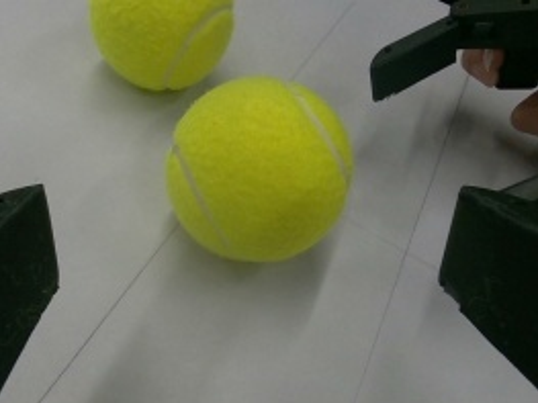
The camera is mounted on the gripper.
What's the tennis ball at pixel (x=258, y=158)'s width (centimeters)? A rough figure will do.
The tennis ball at pixel (x=258, y=158): about 6 cm.
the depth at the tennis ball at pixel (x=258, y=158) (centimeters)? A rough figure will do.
The camera is 13 cm from the tennis ball at pixel (x=258, y=158).
